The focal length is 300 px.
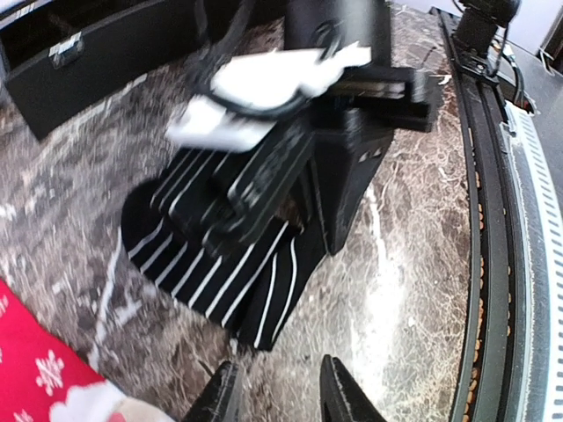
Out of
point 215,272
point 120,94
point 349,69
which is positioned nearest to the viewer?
point 349,69

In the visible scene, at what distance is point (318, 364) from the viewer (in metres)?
0.149

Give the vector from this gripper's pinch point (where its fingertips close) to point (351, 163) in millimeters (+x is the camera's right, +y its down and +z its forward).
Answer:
(30, -72, 33)

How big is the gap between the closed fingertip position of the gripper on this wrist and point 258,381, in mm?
65

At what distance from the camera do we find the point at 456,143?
0.248 meters

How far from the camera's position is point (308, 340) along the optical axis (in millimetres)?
156

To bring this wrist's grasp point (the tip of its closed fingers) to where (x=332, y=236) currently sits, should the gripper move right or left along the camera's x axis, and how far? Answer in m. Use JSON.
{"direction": "right", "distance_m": 0.029}

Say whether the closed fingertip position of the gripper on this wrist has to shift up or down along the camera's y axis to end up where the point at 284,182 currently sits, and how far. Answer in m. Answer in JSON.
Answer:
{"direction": "up", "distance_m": 0.061}

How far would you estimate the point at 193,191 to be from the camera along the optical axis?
3.11 inches

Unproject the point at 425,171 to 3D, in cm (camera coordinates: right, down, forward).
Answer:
(12.3, -3.3, 22.5)

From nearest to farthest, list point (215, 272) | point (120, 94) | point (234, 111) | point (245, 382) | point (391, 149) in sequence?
1. point (234, 111)
2. point (245, 382)
3. point (215, 272)
4. point (391, 149)
5. point (120, 94)

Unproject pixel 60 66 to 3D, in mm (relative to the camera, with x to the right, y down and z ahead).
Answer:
(-184, -126, 194)

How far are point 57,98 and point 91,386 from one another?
23.7 cm

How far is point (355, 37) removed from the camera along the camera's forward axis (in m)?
0.107

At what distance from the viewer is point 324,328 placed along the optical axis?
0.160m

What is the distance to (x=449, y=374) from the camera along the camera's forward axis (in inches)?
5.68

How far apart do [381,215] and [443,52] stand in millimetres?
336

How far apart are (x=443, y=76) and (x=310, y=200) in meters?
0.302

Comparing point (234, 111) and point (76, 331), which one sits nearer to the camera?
point (234, 111)

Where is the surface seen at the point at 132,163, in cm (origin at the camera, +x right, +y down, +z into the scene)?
(-10.9, -3.7, 21.2)

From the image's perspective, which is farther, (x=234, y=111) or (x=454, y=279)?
(x=454, y=279)

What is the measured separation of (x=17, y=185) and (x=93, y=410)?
197 millimetres

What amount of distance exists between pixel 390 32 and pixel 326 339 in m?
0.161

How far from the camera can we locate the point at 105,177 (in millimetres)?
205

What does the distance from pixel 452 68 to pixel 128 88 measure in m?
0.402

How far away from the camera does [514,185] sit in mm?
226

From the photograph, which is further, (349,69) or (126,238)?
(126,238)
